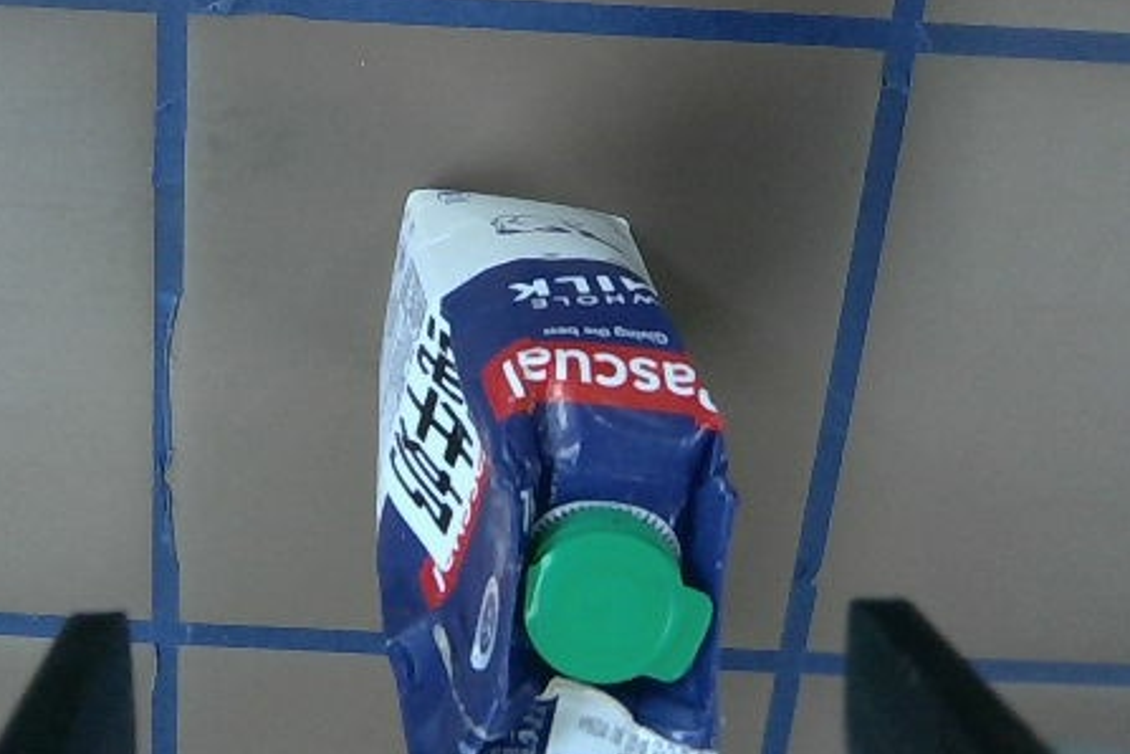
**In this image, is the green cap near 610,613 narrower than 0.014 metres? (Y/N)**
N

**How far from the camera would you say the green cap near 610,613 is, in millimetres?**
About 218 millimetres

